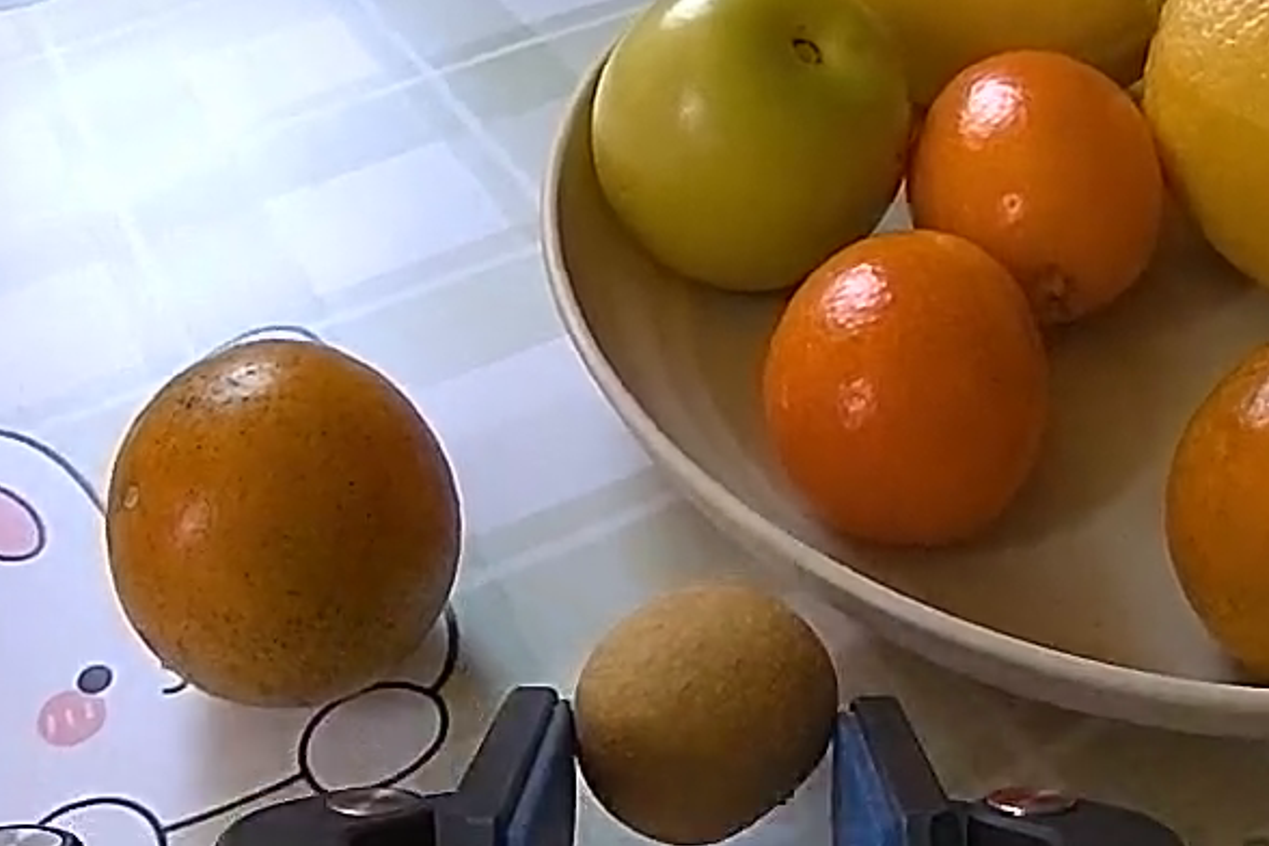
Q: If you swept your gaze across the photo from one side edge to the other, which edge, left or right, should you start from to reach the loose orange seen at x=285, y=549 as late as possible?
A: right
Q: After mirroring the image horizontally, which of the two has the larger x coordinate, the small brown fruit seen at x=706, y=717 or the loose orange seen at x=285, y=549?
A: the loose orange
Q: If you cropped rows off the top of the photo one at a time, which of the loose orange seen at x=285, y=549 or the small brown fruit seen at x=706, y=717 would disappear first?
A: the loose orange
